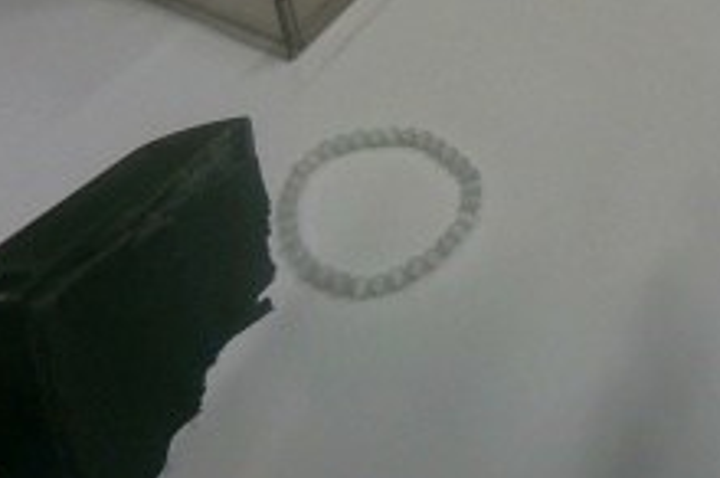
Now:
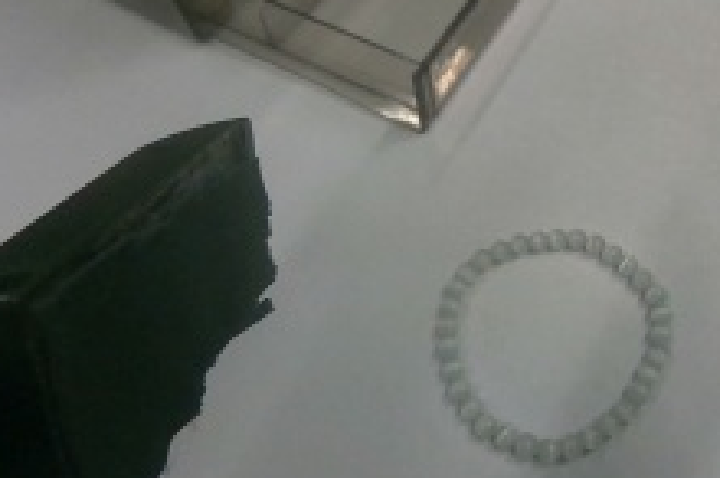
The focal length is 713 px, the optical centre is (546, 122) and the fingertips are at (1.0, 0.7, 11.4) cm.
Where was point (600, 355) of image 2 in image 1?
[421, 219]
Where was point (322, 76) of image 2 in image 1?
[210, 18]
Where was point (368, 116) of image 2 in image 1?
[245, 48]
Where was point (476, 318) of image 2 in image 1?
[317, 194]
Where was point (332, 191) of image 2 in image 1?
[202, 105]
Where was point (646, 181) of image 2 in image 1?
[477, 96]
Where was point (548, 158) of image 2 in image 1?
[395, 79]
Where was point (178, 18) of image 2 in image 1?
out of view
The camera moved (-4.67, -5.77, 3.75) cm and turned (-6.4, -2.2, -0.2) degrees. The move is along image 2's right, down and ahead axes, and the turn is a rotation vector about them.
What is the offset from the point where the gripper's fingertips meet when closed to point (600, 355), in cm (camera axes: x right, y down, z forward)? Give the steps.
Same point in image 1: (421, 219)
Lens distortion: small
Without the rotation = (421, 219) rotated by (6.4, 2.2, 0.2) degrees = (450, 138)
Disparity in y = 138 - 355 = -217 px
Pixels from centre = 138 - 122 = 16 px
Depth = (focal length * move down - pixels from centre * move ahead) / disparity = (713 * (-5.77) - 16 * 3.75) / (-217) = (-4114.01 - 60) / (-217) = -4174.01 / (-217) = 19.2 cm
Right of the camera = (x - centre x) * depth / focal length = (600 - 546) * 19.2 / 713 = 1.5 cm
Down from the camera = (y - centre y) * depth / focal length = (355 - 122) * 19.2 / 713 = 6.3 cm
From the fingertips = (right, down, depth) - fingertips = (1.5, 6.3, 19.2) - (1.0, 0.7, 11.4) = (0.5, 5.6, 7.8) cm
If I closed now, would that point be between the fingertips? no
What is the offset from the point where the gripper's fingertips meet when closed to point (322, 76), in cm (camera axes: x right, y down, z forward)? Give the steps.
Same point in image 1: (210, 18)
Lens distortion: small
Without the rotation = (210, 18) rotated by (6.4, 2.2, 0.2) degrees = (236, -64)
Disparity in y = -64 - 76 = -140 px
Pixels from centre = -64 - 122 = -186 px
Depth = (focal length * move down - pixels from centre * move ahead) / disparity = (713 * (-5.77) - (-186) * 3.75) / (-140) = (-4114.01 - (-697.5)) / (-140) = -3416.51 / (-140) = 24.4 cm
Right of the camera = (x - centre x) * depth / focal length = (322 - 546) * 24.4 / 713 = -7.7 cm
Down from the camera = (y - centre y) * depth / focal length = (76 - 122) * 24.4 / 713 = -1.6 cm
From the fingertips = (right, down, depth) - fingertips = (-7.7, -1.6, 24.4) - (1.0, 0.7, 11.4) = (-8.7, -2.3, 13.0) cm
If I closed now, would that point be between the fingertips? no
